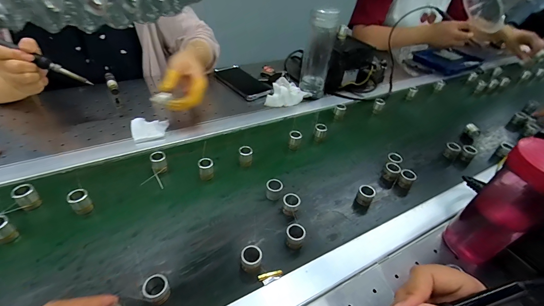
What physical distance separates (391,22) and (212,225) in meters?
1.341

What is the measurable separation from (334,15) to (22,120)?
0.661 metres

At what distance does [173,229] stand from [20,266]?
173mm

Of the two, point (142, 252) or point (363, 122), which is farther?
point (363, 122)

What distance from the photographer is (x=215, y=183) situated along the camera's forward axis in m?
0.448

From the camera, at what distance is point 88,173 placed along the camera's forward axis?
437 millimetres

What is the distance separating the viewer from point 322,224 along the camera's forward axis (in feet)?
1.309

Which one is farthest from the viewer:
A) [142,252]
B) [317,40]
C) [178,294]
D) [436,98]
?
[436,98]

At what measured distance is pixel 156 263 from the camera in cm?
33.8

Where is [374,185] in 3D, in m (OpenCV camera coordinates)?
(0.180, 0.057, 0.477)

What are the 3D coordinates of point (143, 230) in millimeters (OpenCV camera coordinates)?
(-176, 106, 374)

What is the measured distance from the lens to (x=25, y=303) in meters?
0.294

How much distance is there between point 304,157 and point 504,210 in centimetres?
30.3

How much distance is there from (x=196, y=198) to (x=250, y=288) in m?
0.159

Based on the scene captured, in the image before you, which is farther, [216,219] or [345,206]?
[345,206]

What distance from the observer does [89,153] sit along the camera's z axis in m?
0.471

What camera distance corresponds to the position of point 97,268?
1.074 feet

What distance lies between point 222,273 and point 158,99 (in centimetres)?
33.2

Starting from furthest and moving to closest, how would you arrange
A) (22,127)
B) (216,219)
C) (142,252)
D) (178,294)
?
(22,127) > (216,219) > (142,252) > (178,294)

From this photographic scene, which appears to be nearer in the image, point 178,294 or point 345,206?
point 178,294

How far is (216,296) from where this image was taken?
317 mm

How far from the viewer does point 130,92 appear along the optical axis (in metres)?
0.640

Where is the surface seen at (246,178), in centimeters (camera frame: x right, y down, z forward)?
(-4.4, 4.3, 46.4)
